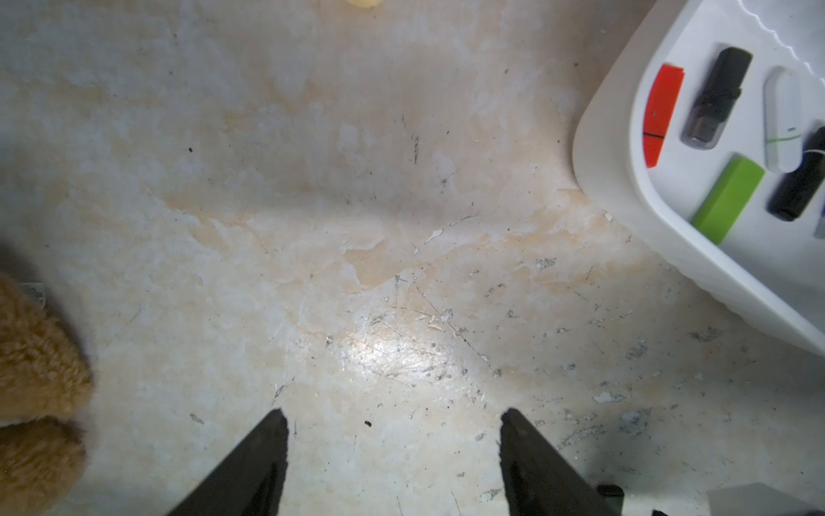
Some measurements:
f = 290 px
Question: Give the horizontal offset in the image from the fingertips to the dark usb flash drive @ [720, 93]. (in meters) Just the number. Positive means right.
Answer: 0.196

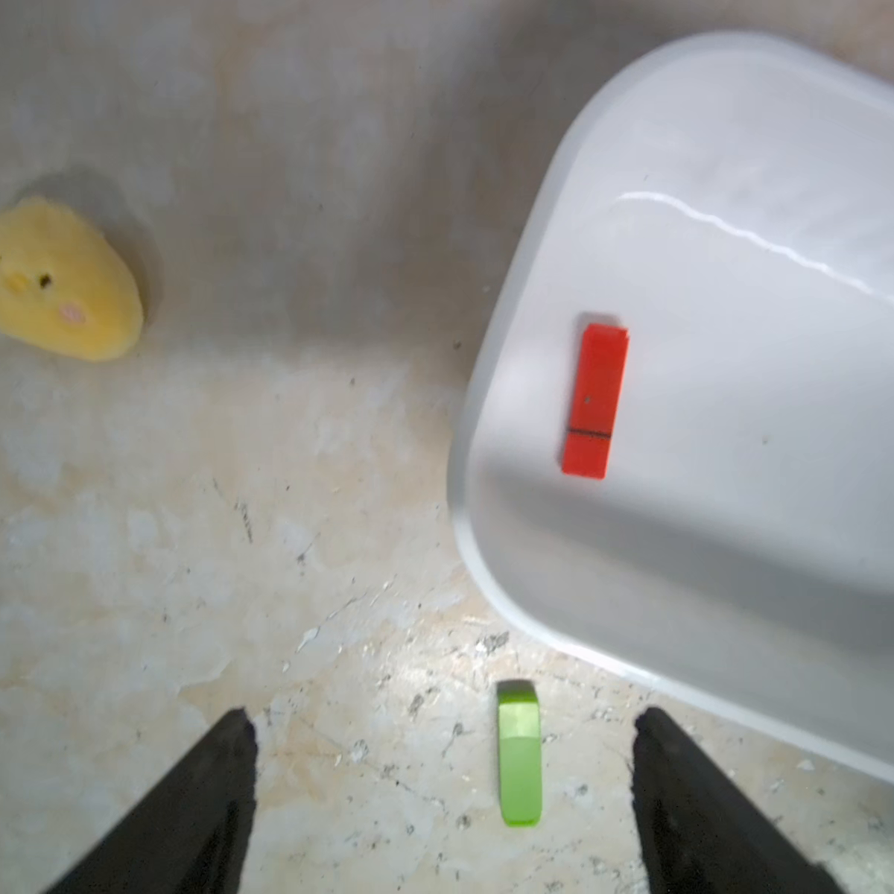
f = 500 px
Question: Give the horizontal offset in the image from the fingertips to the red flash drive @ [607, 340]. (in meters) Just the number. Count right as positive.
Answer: 0.055

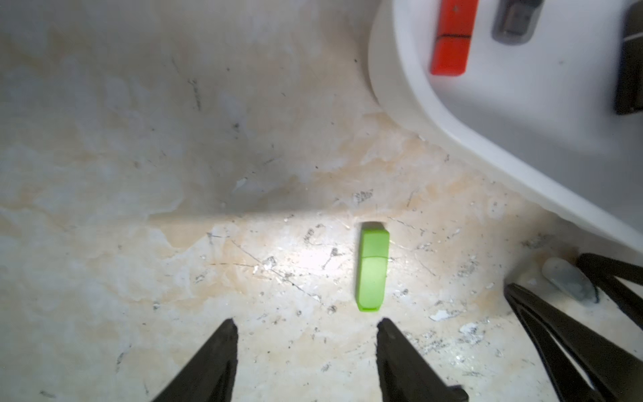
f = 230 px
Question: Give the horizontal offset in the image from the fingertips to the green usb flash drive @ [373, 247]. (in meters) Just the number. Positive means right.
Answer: 0.039

